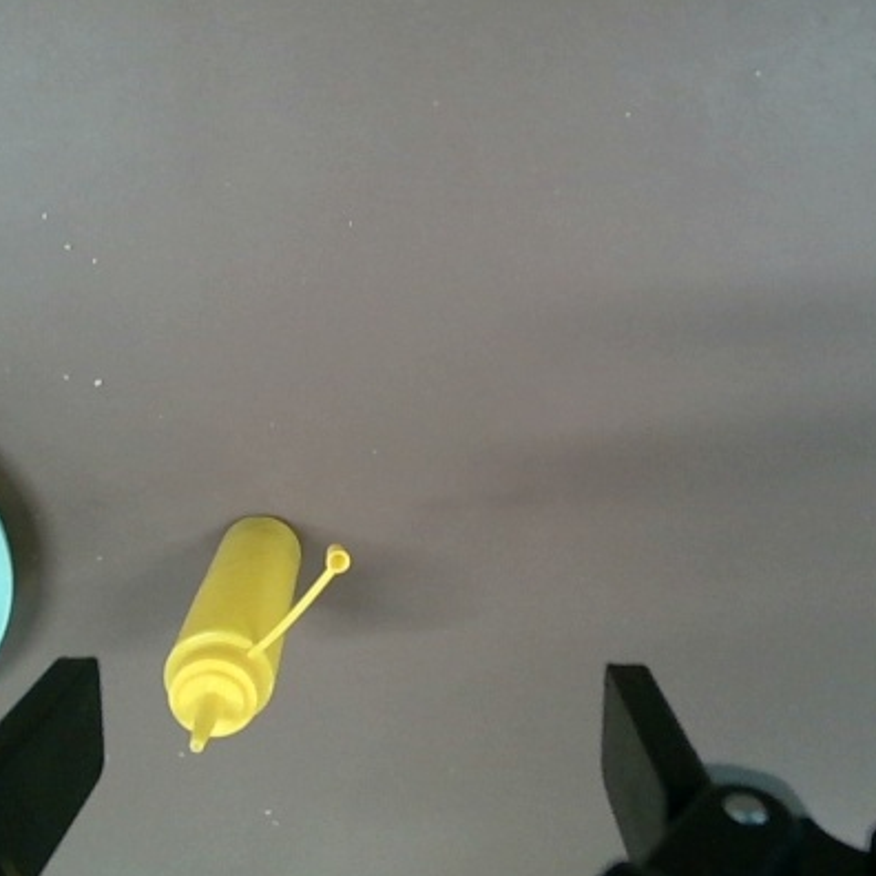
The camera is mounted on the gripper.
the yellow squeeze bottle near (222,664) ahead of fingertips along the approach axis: 0.192 metres.
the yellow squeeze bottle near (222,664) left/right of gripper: Left.
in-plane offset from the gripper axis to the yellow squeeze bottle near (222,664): 0.070 metres left, 0.089 metres down.
